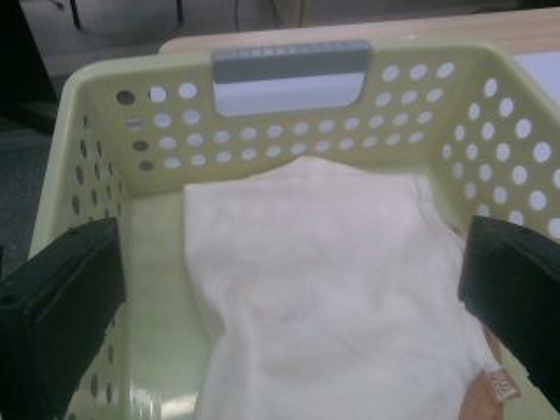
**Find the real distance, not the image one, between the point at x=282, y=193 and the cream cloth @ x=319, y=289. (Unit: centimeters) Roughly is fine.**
6 centimeters

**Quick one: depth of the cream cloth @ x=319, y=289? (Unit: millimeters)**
188 millimeters

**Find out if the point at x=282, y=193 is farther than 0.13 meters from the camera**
yes

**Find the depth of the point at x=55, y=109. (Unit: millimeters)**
1037 millimeters

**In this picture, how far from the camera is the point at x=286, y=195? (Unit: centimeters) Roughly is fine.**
22 centimeters

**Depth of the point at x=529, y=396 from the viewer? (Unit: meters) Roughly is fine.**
0.18 meters

